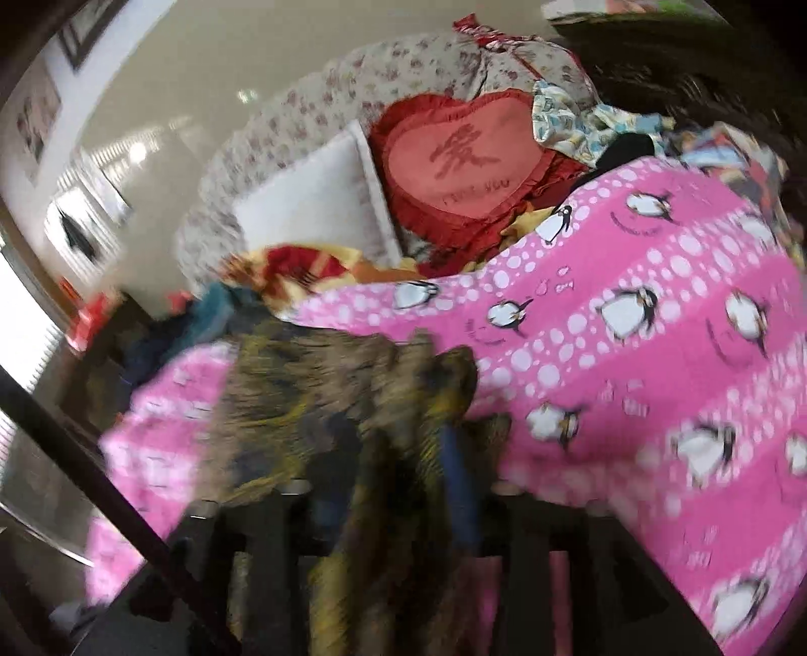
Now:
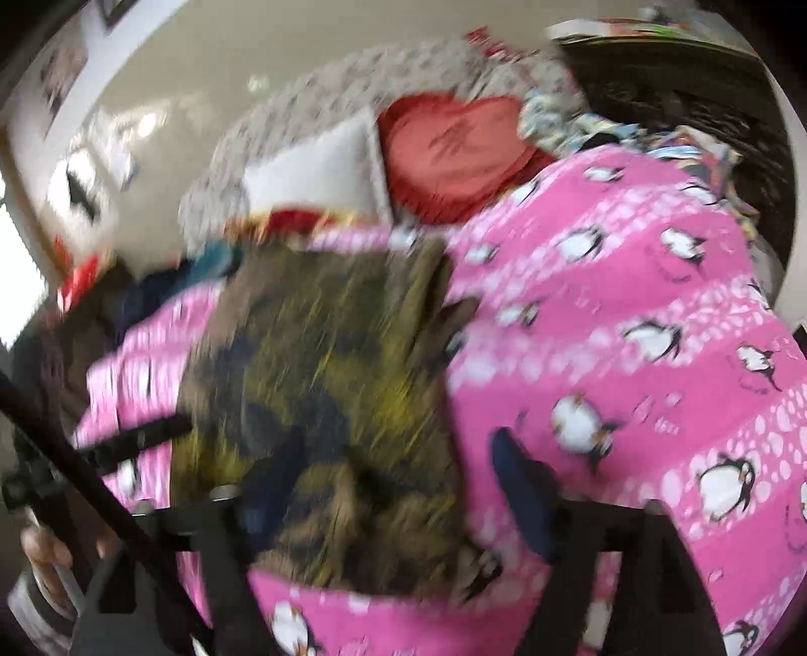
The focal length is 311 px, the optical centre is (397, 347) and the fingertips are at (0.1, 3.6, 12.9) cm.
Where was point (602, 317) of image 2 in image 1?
[653, 424]
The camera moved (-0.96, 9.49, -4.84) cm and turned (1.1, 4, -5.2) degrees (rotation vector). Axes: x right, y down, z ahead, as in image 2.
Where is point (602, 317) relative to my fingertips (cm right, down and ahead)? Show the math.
Match in image 1: (653, 424)
Lens distortion: too large to triangulate
Depth by eye ≈ 21.3 cm
Right of the camera ≈ 16.7 cm
Down from the camera ≈ -2.5 cm
From the fingertips = (right, down, depth) - fingertips = (16.7, -2.5, 21.3) - (0.1, 3.6, 12.9) = (16.6, -6.1, 8.4) cm
Between the fingers? no
